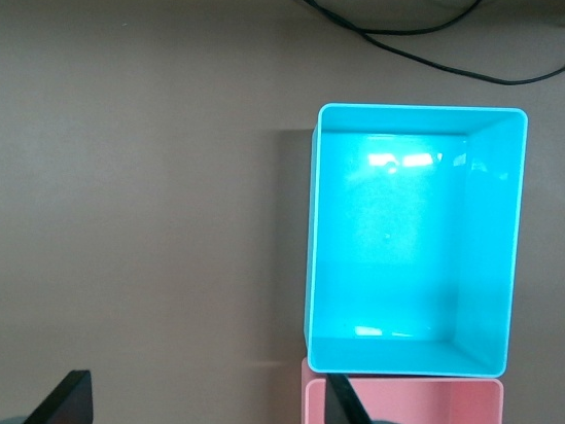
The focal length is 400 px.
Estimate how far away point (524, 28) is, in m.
0.546
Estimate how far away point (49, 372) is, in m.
0.593
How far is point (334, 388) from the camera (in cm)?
13.4
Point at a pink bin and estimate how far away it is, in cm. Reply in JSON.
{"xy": [452, 413], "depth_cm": 58.2}
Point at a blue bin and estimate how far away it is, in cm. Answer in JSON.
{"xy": [417, 183], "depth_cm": 56.6}
